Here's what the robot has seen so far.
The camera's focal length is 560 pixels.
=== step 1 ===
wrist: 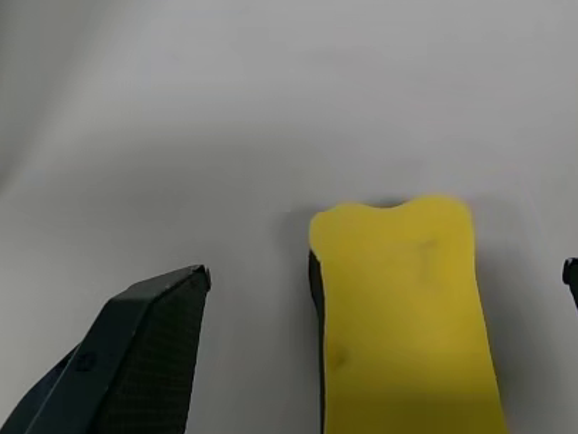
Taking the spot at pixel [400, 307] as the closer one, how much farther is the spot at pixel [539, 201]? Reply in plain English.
That's about 2.7 centimetres.

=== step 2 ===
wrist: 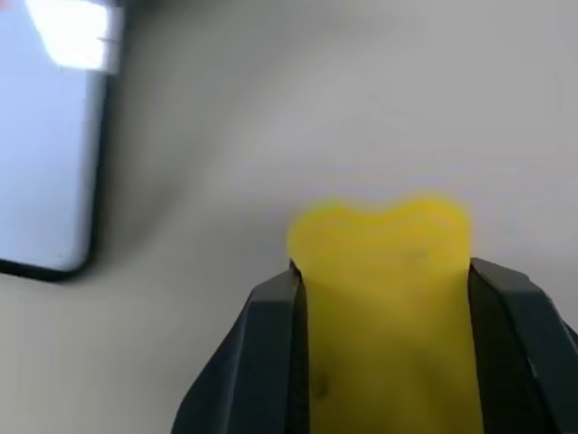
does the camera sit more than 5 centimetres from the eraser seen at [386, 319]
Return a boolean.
true

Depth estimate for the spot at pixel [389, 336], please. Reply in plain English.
The depth is 8.9 centimetres.

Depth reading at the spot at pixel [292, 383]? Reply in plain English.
Approximately 6.7 centimetres.

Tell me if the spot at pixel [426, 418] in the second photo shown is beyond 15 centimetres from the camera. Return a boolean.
false

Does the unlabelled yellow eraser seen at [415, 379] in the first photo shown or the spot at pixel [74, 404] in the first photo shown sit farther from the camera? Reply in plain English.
The unlabelled yellow eraser seen at [415, 379] in the first photo shown is farther.

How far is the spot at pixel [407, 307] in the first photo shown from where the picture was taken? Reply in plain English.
About 11.4 centimetres.

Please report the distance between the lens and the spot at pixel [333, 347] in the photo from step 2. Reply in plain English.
About 8.9 centimetres.

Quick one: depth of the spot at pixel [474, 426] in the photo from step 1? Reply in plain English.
Its depth is about 10.2 centimetres.

